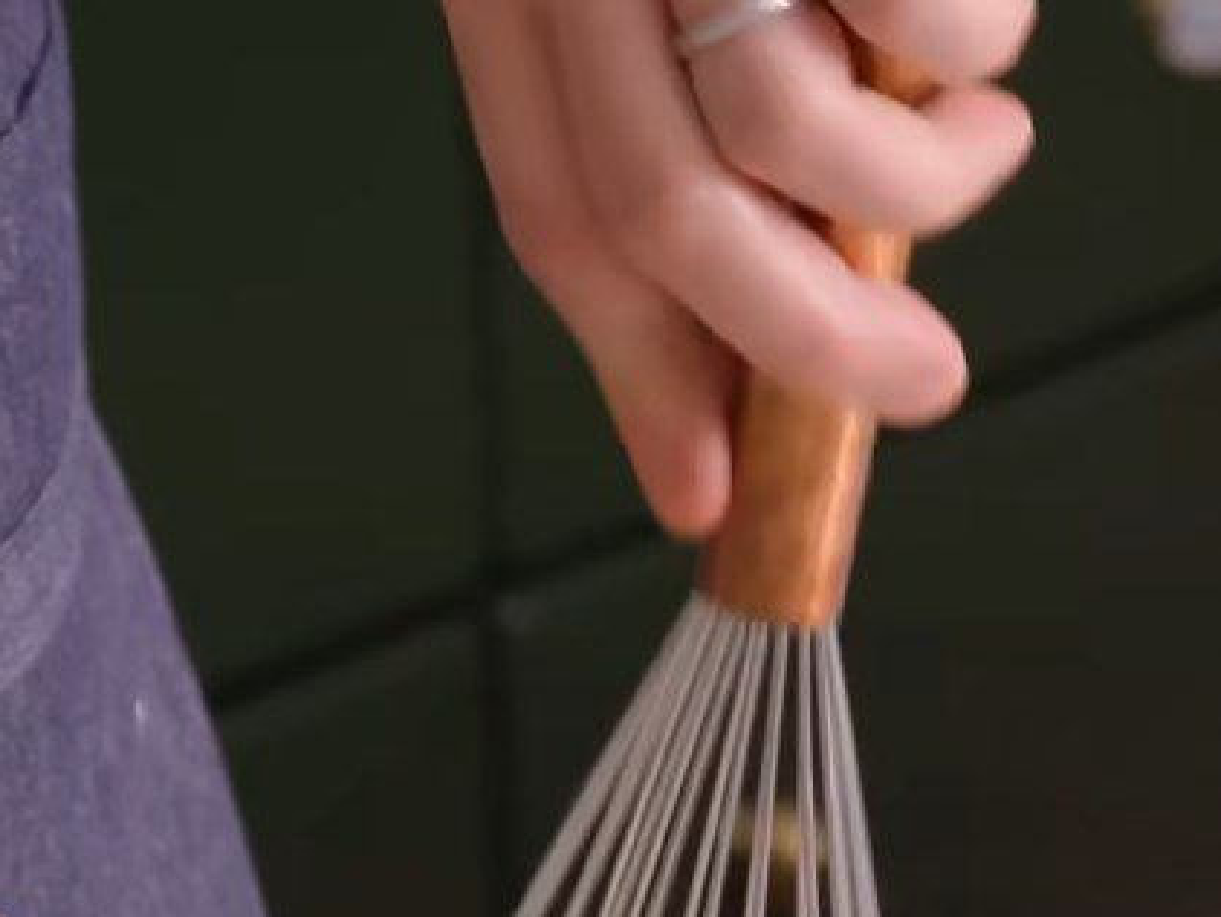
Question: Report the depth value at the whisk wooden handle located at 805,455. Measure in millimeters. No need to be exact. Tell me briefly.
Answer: 878 mm, roughly.

